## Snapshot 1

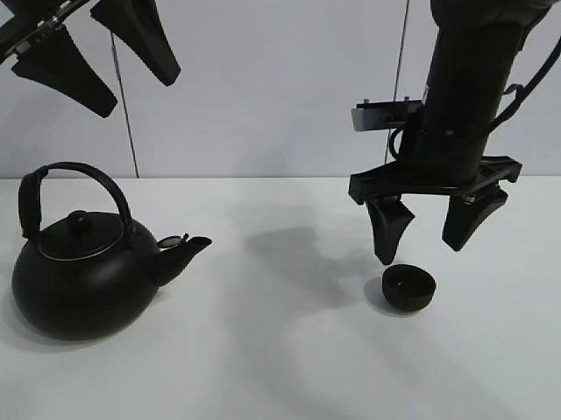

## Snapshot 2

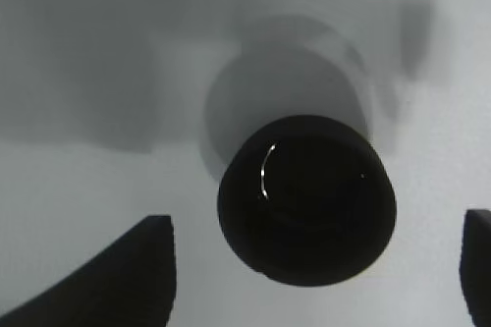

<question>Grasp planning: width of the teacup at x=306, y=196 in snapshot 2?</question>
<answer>Approx. 5.6 cm</answer>
